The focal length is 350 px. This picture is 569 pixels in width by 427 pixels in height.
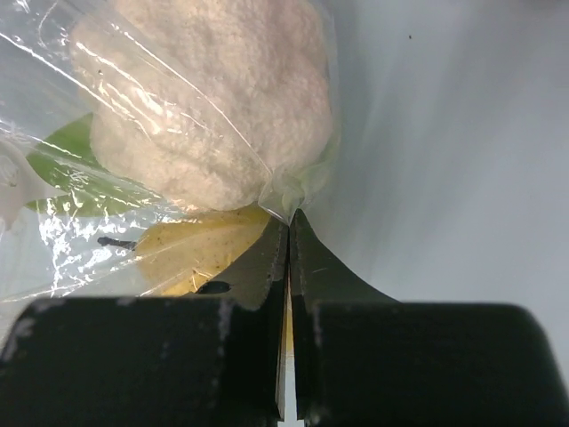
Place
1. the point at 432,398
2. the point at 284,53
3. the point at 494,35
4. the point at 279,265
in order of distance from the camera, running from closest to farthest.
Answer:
the point at 432,398
the point at 279,265
the point at 284,53
the point at 494,35

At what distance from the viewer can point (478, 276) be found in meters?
0.18

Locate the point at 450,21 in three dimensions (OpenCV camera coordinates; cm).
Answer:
(8.9, -9.3, 17.1)

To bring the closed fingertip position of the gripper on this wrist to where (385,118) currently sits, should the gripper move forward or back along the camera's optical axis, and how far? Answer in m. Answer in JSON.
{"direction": "forward", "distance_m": 0.039}

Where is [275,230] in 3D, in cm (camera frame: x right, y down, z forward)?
(-0.1, 1.0, 12.7)

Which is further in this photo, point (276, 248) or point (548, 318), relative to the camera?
point (548, 318)

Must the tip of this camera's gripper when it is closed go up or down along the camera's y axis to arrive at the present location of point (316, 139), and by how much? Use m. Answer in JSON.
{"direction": "up", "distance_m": 0.044}

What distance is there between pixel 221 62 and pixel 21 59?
0.13m

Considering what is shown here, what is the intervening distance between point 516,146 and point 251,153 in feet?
0.46

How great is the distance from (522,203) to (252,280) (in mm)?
166

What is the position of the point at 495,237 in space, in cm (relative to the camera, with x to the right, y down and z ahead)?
(11.9, 1.8, 18.1)

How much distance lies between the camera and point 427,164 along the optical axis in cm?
18.5

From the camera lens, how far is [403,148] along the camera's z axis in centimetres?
18.8

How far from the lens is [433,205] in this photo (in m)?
0.19

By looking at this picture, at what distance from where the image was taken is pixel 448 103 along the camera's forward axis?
0.18m

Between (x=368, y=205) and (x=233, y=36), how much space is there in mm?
116

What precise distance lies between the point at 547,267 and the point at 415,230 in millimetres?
72

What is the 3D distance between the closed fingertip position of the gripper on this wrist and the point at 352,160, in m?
0.08

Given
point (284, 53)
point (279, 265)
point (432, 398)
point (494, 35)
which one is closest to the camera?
point (432, 398)

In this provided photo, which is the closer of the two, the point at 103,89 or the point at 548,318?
the point at 103,89

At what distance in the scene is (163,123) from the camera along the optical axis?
0.443 feet

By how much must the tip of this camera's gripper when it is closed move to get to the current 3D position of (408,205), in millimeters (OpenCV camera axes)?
(75, -17, 41)

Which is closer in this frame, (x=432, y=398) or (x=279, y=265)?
(x=432, y=398)

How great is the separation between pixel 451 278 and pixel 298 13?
0.16 meters

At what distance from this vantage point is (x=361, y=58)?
0.19 meters

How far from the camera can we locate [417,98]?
18.2 centimetres

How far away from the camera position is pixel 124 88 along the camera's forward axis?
13.7 centimetres
